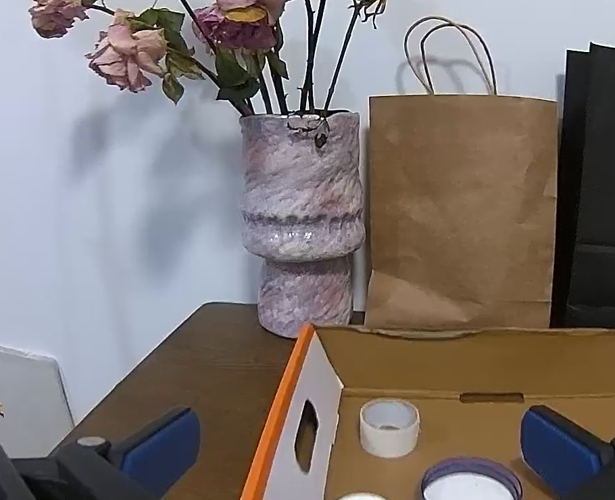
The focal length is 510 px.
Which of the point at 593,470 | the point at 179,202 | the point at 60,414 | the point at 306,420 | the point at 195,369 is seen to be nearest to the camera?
the point at 593,470

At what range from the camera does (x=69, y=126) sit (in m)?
0.672

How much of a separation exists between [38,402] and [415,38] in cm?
88.5

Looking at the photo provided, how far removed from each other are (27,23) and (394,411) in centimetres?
75.5

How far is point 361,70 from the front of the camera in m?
0.551

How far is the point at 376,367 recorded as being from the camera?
41.5 centimetres

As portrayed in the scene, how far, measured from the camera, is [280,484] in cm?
25.0

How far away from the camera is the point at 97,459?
8.6 centimetres

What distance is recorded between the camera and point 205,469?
33.7 centimetres

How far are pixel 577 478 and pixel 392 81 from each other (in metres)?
0.515

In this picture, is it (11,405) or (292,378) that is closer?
(292,378)

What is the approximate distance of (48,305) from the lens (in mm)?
778

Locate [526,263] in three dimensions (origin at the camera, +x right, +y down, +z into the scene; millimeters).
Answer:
(224, 12, 486)

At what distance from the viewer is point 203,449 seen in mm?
361

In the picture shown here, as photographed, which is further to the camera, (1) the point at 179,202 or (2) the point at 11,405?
(2) the point at 11,405

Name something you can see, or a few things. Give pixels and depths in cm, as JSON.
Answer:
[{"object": "purple lid", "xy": [470, 496], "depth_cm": 28.5}, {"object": "brown table", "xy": [203, 355], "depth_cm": 50.9}, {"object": "tape roll", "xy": [389, 427], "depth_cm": 35.7}]

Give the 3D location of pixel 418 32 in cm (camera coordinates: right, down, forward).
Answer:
(11.8, -24.5, 51.9)

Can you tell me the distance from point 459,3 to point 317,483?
0.499 m
